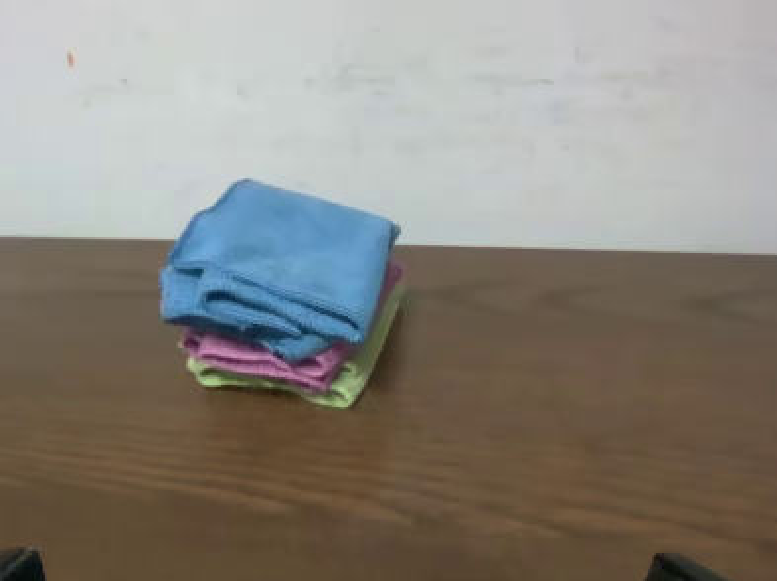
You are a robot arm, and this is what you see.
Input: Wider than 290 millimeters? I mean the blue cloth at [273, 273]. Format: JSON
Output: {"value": false}
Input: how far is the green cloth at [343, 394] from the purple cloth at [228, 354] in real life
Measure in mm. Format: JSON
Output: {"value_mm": 75}
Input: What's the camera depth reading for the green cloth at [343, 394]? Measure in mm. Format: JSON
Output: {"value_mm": 401}
